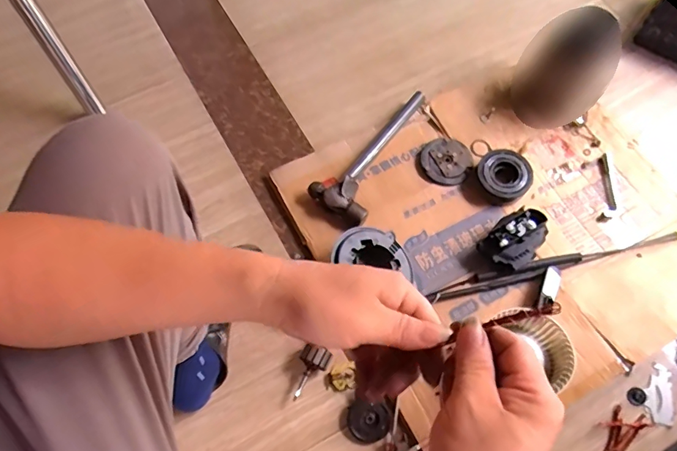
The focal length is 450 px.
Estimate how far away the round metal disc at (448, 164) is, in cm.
92.6
